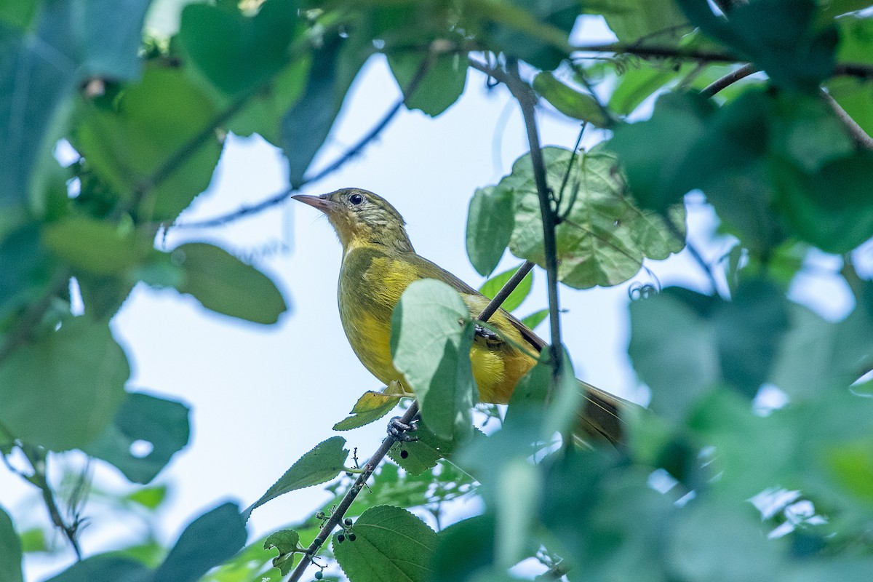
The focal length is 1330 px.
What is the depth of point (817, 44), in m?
0.461
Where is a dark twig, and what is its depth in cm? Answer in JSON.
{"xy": [326, 169], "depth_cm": 49.0}
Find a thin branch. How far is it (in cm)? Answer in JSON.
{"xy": [541, 192], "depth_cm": 49.2}
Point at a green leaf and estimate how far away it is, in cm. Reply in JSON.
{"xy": [586, 221], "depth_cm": 62.4}
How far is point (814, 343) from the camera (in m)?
0.428
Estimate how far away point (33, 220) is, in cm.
43.9
